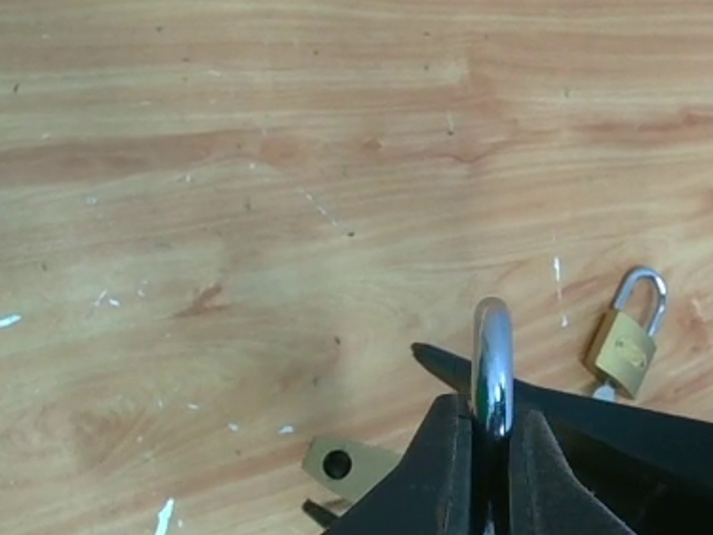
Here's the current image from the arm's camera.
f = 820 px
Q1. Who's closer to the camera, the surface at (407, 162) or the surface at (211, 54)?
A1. surface at (211, 54)

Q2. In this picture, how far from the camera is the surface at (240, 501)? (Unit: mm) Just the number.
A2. 373

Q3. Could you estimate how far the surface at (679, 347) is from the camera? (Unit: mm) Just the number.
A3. 545

